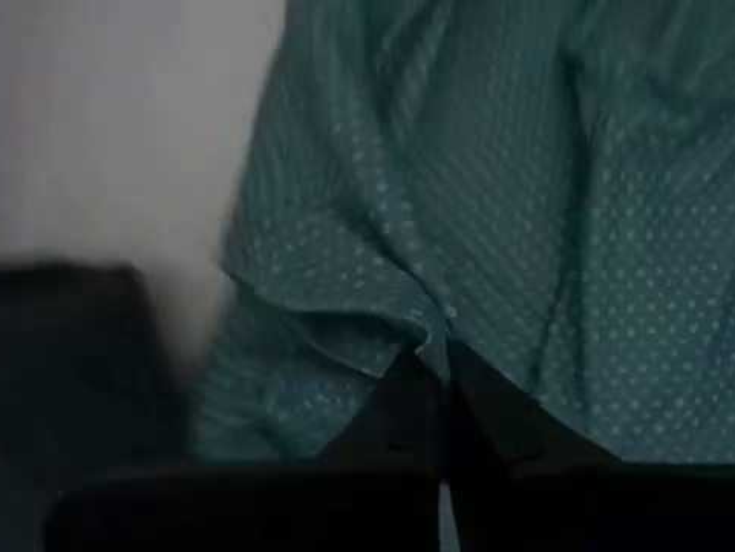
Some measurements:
(1) How far apart are the point at [78, 132] and the point at [645, 200] in real space, point to point (centimeters)? Number only.
Solution: 28.6
(2) quick q: the point at [513, 261] under 40 centimeters from the cam?
Solution: yes
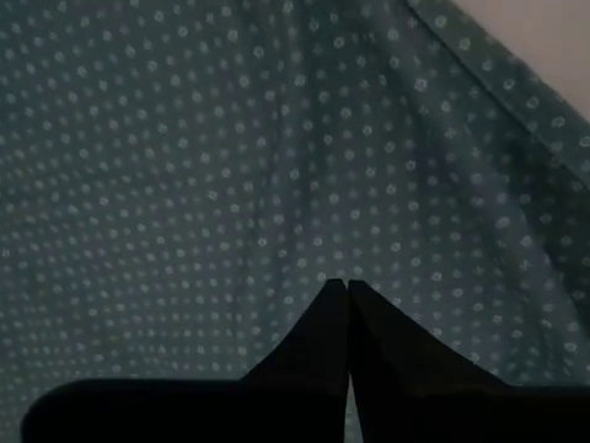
(3) How far apart are the point at [114, 218] and the point at [81, 281] in real space, point to point (centimeters)? Number only.
Solution: 4.3
(4) quick q: the point at [114, 218] under 10 centimeters from the cam?
Solution: no
